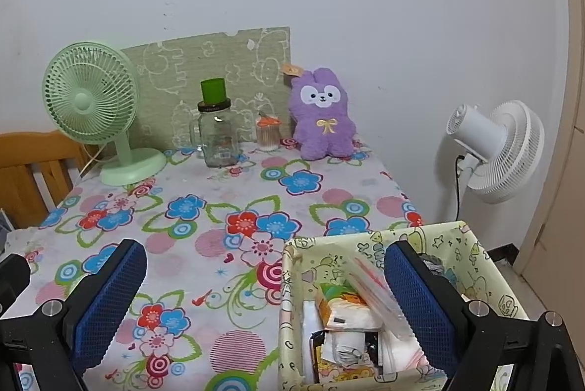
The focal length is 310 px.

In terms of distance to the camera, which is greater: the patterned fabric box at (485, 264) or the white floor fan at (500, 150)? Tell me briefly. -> The white floor fan, by depth.
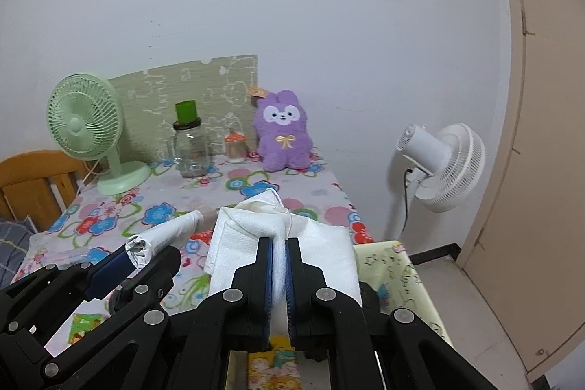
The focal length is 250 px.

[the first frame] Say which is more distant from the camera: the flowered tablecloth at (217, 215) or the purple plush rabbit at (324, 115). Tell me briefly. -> That's the purple plush rabbit.
